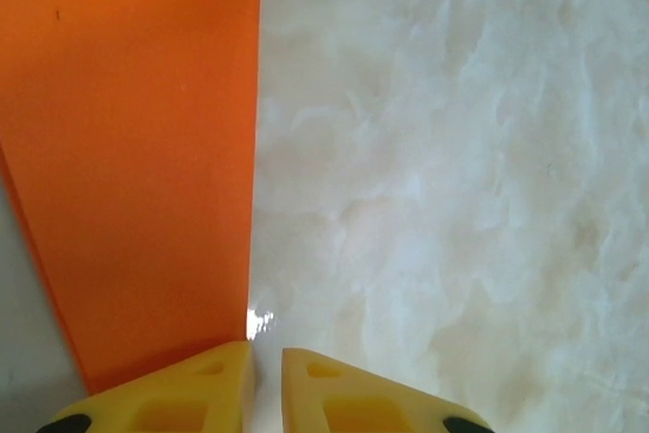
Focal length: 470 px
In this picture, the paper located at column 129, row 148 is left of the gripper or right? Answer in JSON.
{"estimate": "left"}
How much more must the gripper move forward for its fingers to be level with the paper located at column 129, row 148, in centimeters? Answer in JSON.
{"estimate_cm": 0.8}
